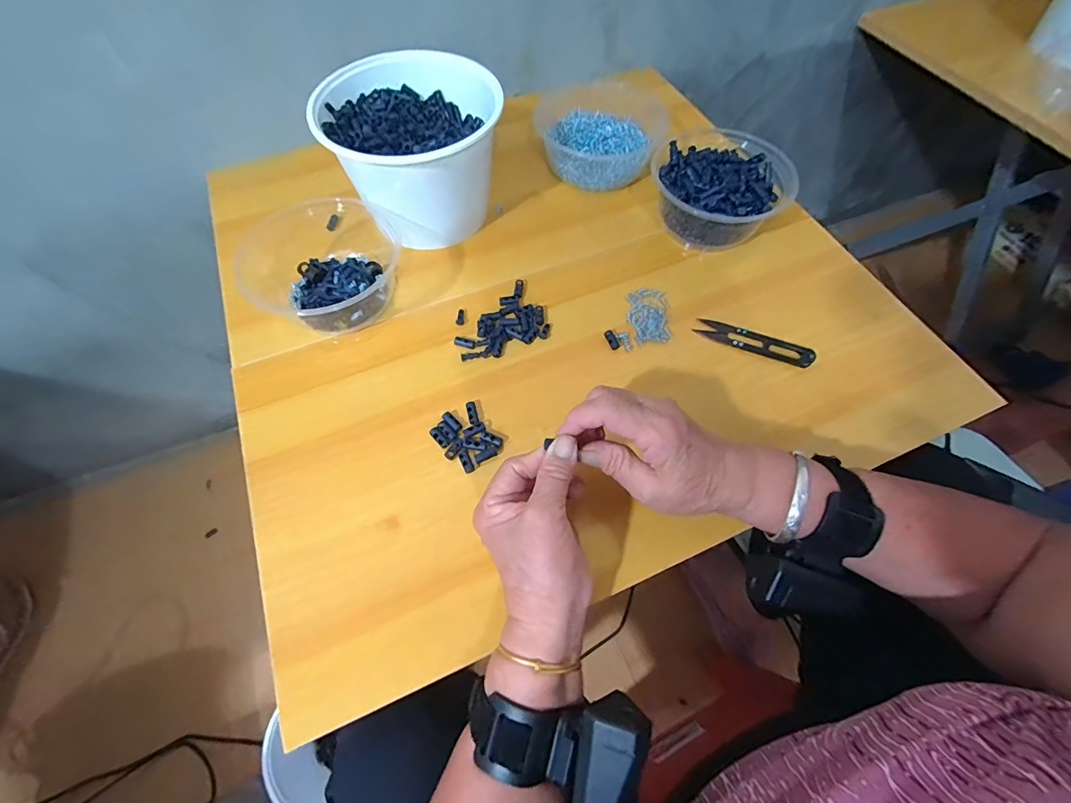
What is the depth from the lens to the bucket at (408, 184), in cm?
44.2
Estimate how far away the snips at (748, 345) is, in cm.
40.4
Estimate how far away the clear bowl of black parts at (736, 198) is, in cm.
45.0
